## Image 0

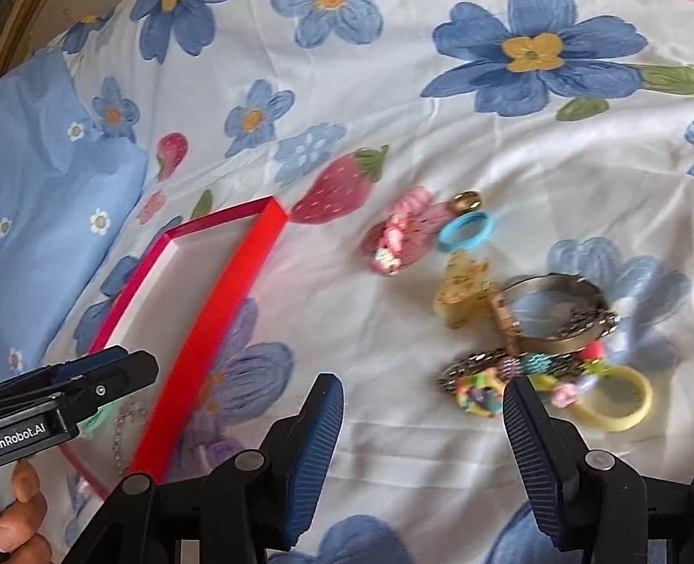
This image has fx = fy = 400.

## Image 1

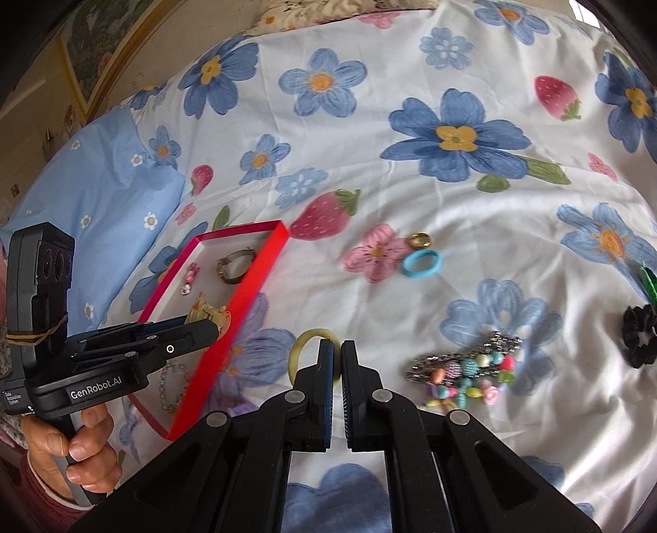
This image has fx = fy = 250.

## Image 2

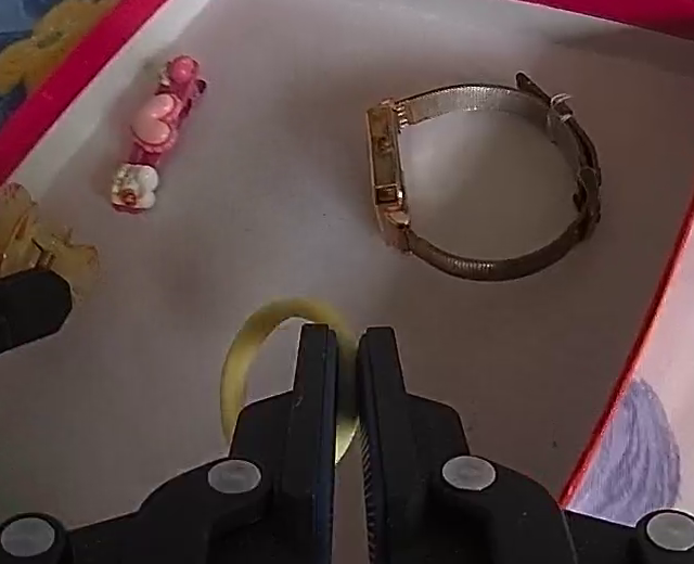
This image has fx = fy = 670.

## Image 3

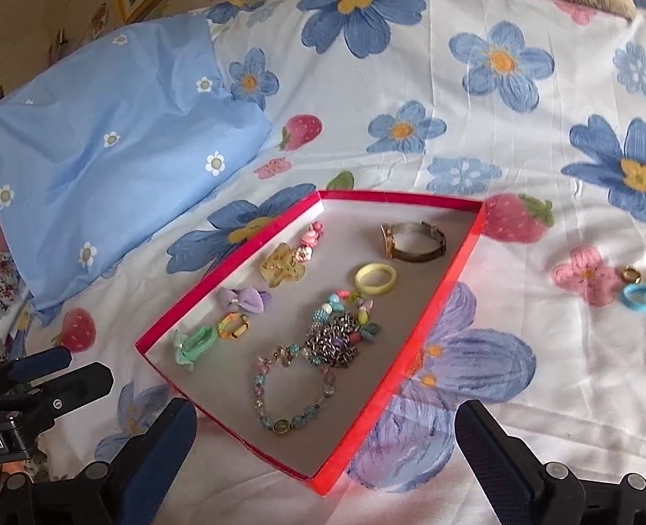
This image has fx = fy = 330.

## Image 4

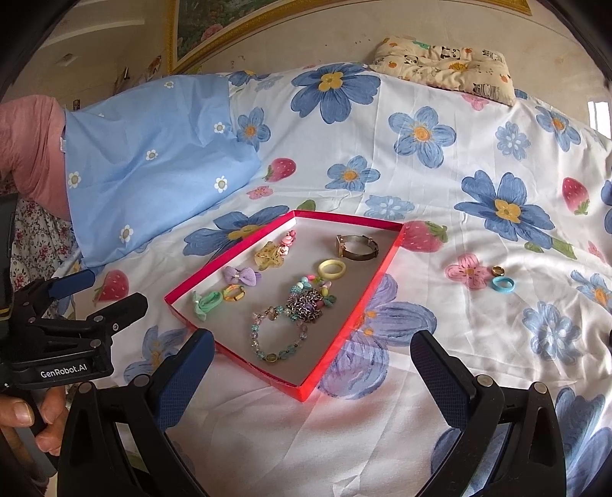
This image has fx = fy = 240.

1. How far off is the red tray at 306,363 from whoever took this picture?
The red tray at 306,363 sits about 19.1 centimeters away.
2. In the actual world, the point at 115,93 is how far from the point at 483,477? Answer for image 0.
They're about 93.2 centimeters apart.
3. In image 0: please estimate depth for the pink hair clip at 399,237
I'd estimate 30.3 centimeters.
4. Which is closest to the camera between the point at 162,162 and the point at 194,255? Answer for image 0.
The point at 194,255 is nearer.
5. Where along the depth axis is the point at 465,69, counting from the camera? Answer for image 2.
Its depth is about 19.3 centimeters.
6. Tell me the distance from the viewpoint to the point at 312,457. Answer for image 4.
11.8 centimeters or so.
